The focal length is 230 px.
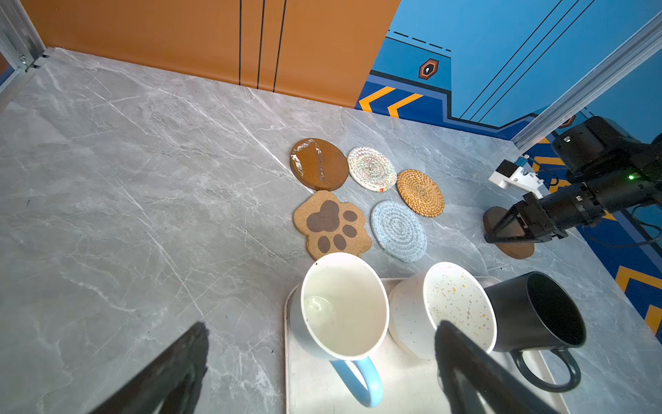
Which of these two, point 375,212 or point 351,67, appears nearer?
point 375,212

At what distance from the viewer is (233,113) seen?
0.431 meters

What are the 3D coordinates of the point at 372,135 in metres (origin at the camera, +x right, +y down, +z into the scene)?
(0.113, -0.144, 0.529)

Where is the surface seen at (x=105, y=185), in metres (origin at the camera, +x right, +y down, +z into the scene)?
(-0.279, -0.021, 0.298)

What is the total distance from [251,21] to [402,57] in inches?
12.43

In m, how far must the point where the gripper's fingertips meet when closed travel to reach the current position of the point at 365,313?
0.159

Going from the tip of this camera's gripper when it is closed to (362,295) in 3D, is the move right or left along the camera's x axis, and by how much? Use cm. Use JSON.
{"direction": "right", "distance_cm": 4.2}

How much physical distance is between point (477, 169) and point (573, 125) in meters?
0.350

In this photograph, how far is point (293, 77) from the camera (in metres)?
0.511

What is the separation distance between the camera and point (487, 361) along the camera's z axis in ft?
0.229

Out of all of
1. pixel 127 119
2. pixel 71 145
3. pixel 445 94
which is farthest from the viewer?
pixel 445 94

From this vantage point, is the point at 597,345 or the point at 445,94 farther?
the point at 445,94

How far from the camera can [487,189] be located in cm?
55.2

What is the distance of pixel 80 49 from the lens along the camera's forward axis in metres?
0.416

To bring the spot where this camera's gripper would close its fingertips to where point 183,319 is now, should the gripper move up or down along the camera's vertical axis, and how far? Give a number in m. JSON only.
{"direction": "down", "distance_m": 0.067}

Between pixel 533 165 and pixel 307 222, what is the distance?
0.801 metres

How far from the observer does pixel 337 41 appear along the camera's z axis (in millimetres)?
463

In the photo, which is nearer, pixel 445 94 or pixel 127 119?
pixel 127 119

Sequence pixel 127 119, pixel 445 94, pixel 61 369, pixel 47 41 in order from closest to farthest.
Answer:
pixel 61 369 < pixel 127 119 < pixel 47 41 < pixel 445 94

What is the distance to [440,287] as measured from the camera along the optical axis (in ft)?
1.006

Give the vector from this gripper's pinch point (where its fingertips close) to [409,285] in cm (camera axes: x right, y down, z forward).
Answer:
(10.2, 4.1, 17.9)

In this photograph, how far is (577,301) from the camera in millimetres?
447

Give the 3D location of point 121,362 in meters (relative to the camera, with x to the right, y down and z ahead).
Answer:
(-0.191, 0.142, 0.220)

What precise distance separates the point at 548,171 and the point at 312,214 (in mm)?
778

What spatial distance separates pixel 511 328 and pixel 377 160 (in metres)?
0.322

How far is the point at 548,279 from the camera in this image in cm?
30.7

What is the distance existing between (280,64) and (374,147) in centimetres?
25.7
